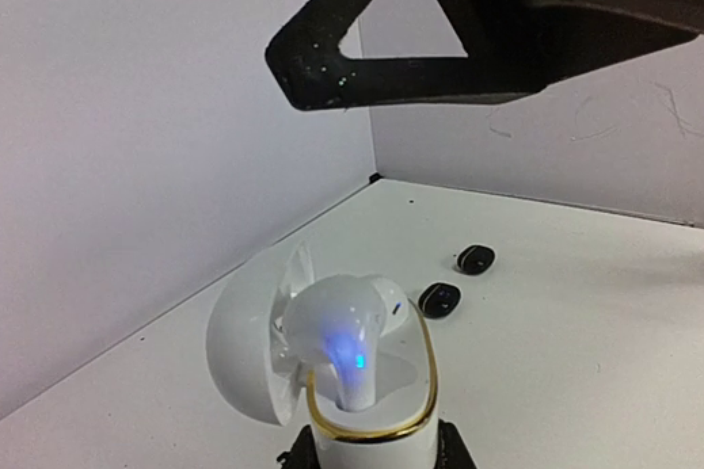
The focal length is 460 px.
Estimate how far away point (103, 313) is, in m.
0.56
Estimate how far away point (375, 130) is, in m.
1.01
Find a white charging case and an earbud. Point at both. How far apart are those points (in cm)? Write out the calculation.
White charging case: pixel (376, 452), depth ≈ 6.3 cm
Earbud: pixel (334, 320), depth ≈ 7.0 cm
Gap in the image plane ≈ 2.1 cm
Depth gap = 7.0 − 6.3 = 0.7 cm
Straight-line distance = √(gap in the image plane² + depth gap²) = √(2.1² + 0.7²) = 2.2 cm
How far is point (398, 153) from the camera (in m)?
1.00
